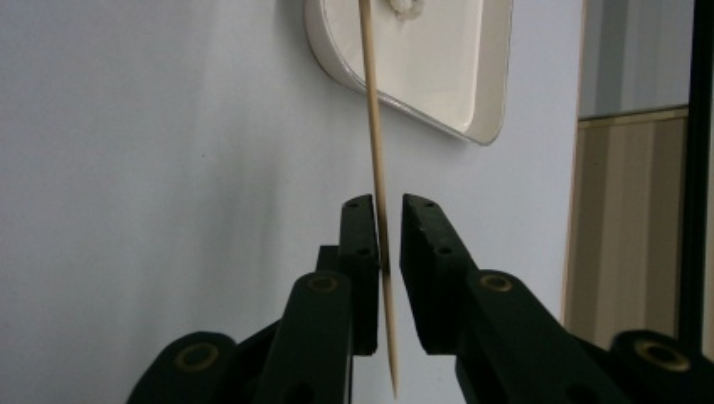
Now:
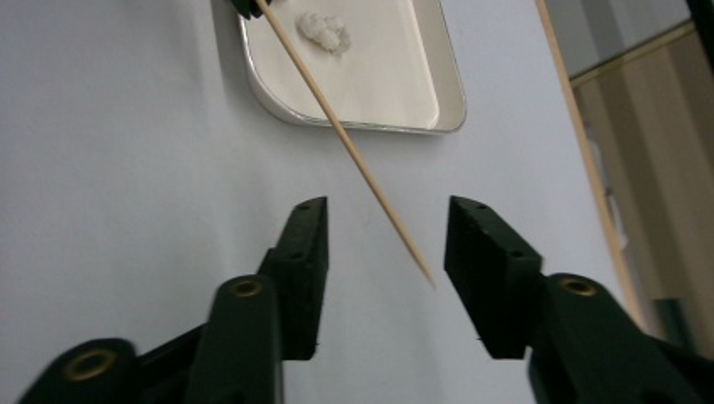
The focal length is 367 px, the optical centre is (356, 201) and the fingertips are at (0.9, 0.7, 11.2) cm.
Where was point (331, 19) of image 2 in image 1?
out of view
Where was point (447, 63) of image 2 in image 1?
[498, 71]
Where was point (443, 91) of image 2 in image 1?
[484, 99]
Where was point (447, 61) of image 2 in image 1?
[499, 69]
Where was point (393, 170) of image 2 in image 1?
[412, 164]
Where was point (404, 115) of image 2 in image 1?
[442, 109]
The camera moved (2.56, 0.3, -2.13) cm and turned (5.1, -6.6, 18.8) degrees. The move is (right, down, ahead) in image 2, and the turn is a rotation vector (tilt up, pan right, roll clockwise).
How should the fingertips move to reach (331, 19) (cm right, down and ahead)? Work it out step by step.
Same point in image 1: out of view, so can't triangulate
Depth ≈ 19.4 cm
Right of the camera = (x - centre x) × depth / focal length = (331 - 356) × 19.4 / 367 = -1.3 cm
Down from the camera = (y - centre y) × depth / focal length = (19 - 201) × 19.4 / 367 = -9.6 cm
Offset = (right, down, depth) - fingertips = (-1.3, -9.6, 19.4) - (0.9, 0.7, 11.2) = (-2.2, -10.3, 8.2) cm
Would closing now pinch that exact spot? no
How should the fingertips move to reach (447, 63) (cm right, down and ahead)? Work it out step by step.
Same point in image 1: (498, 71)
Lens distortion: small
Corrected for the turn = (498, 71) rotated by (-5.1, 6.6, -18.8) degrees = (497, 56)
Disparity in x = 497 - 447 = 50 px
Pixels from centre = 497 - 356 = 141 px
Depth = (focal length × move right - pixels from centre × move ahead) / disparity = (367 × 2.56 - 141 × (-2.13)) / 50 = (939.52 - (-300.33)) / 50 = 1239.85 / 50 = 24.8 cm
Right of the camera = (x - centre x) × depth / focal length = (447 - 356) × 24.8 / 367 = 6.1 cm
Down from the camera = (y - centre y) × depth / focal length = (63 - 201) × 24.8 / 367 = -9.3 cm
Offset = (right, down, depth) - fingertips = (6.1, -9.3, 24.8) - (0.9, 0.7, 11.2) = (5.2, -10.0, 13.6) cm
Would closing now pinch that exact spot? no
